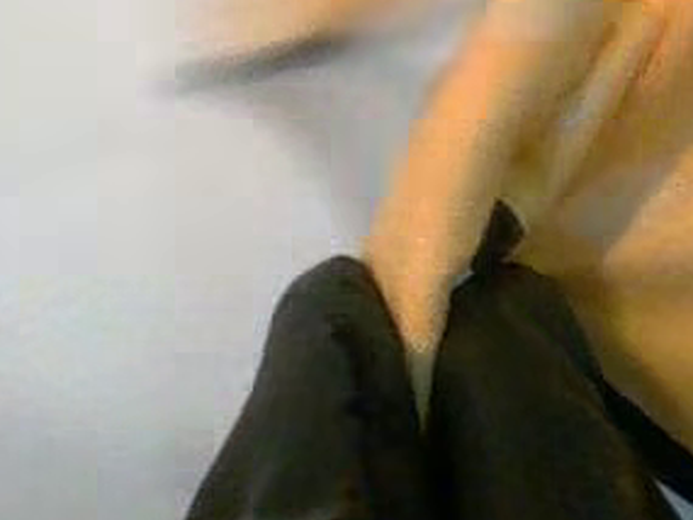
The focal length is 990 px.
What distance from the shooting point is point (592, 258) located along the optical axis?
9.8 centimetres

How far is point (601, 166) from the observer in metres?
0.097

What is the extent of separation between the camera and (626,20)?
9.5 cm

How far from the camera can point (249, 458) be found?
6.9cm

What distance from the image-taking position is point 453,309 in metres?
0.079

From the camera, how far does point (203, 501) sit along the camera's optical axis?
71 millimetres

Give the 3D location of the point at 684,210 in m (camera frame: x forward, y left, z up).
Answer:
(0.095, -0.032, 0.005)

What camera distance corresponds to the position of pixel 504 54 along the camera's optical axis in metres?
0.091

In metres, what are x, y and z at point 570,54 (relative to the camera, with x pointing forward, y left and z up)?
(0.093, -0.021, 0.019)

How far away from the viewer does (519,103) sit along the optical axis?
8.9 cm

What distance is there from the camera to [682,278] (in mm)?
94

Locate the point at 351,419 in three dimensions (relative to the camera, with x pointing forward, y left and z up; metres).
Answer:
(0.066, 0.000, -0.011)
